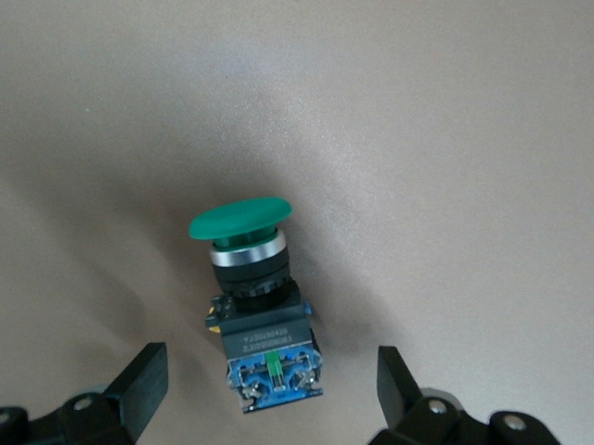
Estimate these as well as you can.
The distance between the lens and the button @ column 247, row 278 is 128 mm.
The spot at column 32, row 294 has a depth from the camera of 148 mm.
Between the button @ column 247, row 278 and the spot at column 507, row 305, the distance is 132 mm.
